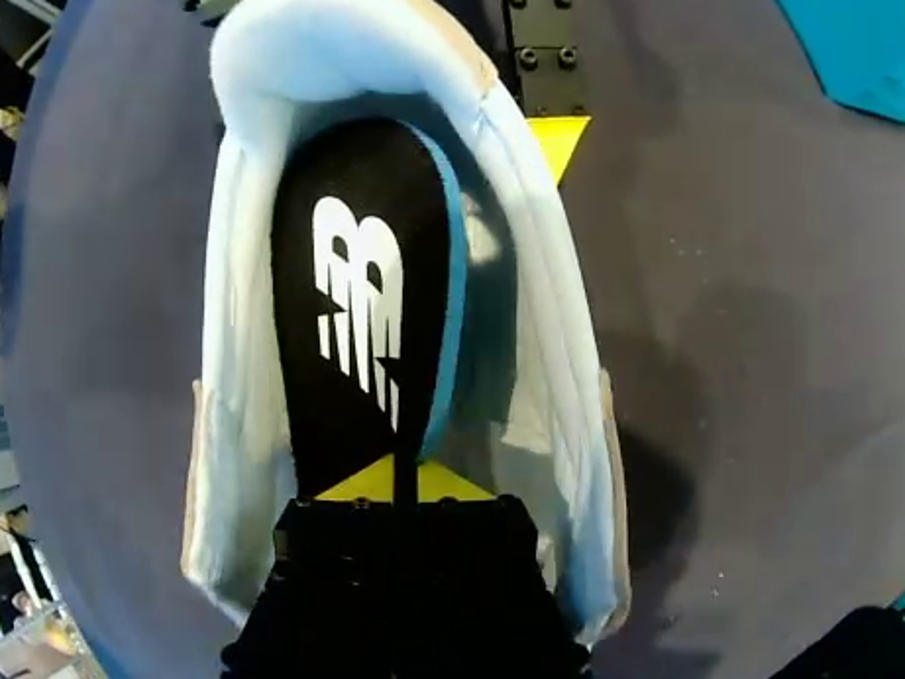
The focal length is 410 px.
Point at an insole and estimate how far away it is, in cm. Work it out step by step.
Position in the image: (370, 250)
Endpoints: (276, 310), (462, 300)
Apparent size = √((462 - 276)² + (310 - 300)²) = 186 px
Physical size ≈ 4.9 cm
Distance from the camera = focal length × physical size / apparent size = 410 × 4.9 / 186 = 10.8 cm
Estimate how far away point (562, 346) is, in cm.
7.7
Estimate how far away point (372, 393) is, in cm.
10.8
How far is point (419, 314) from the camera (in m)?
0.103
